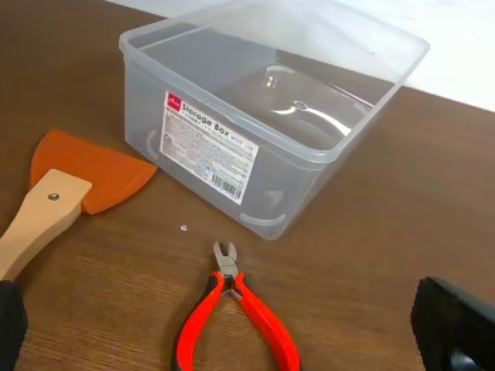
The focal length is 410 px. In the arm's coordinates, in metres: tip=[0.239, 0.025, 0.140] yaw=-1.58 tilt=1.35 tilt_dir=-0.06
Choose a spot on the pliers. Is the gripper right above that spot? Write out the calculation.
Pliers: pixel (227, 280)
Where the gripper would land: below the picture
Offset right in the picture ≈ 0.038 m
Offset up in the picture ≈ 0.108 m
Picture right, in the arm's axes = (cos(yaw), sin(yaw)) = (cos(-1.58), sin(-1.58)) = (-0.009, -1.000)
Picture up, in the arm's axes = (-sin(yaw), cos(yaw)) = (1.000, -0.009)
Move = offset right · picture right + offset up · picture up = 0.038 · (-0.009, -1.000) + 0.108 · (1.000, -0.009) = (0.108, -0.039) m
New position = tip + move = (0.239, 0.025) + (0.108, -0.039) = (0.347, -0.014) m
Length of the move = √(0.108² + (-0.039)²) = 0.115 m
Lined up (within 0.02 m)? 0.115 ≥ 0.02, so no
